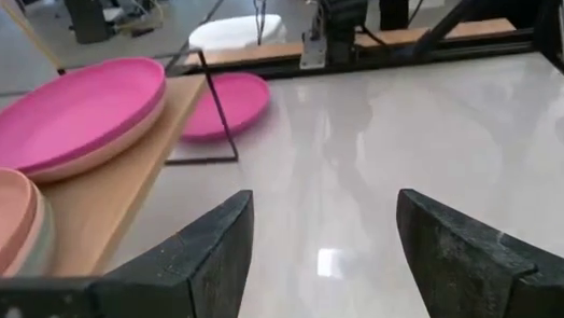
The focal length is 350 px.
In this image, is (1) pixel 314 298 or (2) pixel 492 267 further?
(1) pixel 314 298

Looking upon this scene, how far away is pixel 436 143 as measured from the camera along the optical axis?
47.3 centimetres

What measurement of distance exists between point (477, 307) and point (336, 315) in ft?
0.958

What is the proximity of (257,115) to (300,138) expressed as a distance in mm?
89

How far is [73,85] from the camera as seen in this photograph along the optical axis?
1.435 feet

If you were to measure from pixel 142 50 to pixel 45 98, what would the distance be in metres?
2.992

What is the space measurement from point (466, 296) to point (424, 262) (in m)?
0.017

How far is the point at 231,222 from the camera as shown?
0.083 meters

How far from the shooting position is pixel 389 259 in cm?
36.3

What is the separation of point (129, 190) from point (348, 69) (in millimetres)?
482

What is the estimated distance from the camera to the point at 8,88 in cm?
298.1

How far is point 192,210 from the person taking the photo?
0.470 meters

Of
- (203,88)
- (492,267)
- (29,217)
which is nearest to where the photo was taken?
(492,267)

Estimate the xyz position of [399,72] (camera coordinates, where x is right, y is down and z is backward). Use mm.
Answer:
(216, -158, -626)

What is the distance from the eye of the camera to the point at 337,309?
1.105 ft

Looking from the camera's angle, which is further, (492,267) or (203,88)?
(203,88)

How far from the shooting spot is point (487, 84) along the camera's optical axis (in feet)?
1.811

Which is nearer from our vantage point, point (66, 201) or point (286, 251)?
point (66, 201)

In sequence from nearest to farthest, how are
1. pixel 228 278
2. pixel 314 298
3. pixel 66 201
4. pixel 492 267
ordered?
pixel 492 267, pixel 228 278, pixel 66 201, pixel 314 298

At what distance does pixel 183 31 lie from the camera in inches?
126.83

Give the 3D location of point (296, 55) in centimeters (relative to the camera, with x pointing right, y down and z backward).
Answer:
(3.1, -21.9, -73.1)

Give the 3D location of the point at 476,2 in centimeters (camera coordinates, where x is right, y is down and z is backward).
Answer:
(33.0, -26.5, -56.7)

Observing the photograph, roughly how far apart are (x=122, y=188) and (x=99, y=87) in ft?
0.635
